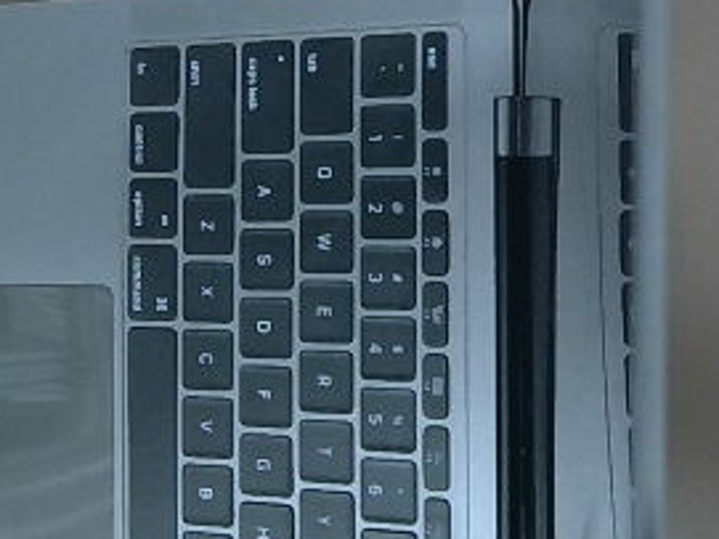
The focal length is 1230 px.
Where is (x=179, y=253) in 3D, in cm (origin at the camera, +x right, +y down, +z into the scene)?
(-5.4, -0.5, 38.9)

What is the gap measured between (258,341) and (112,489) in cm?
6.6

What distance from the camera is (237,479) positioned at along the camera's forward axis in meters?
0.386

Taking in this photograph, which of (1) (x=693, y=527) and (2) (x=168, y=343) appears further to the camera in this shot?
(2) (x=168, y=343)

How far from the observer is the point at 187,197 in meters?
0.387

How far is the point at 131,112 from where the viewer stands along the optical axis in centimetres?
39.3

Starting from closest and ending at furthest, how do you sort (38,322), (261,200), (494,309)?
(494,309), (261,200), (38,322)

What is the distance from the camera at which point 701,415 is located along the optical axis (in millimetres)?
363

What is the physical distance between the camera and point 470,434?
0.361 meters

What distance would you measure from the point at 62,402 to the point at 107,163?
75 millimetres

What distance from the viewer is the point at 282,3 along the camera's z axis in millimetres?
380

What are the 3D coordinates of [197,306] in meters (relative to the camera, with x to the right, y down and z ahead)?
(-0.048, 0.011, 0.387)

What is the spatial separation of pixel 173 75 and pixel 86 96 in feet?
0.098

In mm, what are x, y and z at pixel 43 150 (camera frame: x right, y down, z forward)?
(-98, -38, 403)

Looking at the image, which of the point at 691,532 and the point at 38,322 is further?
the point at 38,322

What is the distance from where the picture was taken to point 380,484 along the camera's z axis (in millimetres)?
372

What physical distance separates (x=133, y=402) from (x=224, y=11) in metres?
0.123

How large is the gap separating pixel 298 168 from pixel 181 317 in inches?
2.31

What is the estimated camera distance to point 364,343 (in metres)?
0.371

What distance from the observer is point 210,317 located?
1.266 feet

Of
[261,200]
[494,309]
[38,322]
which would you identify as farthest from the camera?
[38,322]

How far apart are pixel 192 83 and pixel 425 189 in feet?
0.267

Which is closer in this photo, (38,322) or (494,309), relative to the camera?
(494,309)
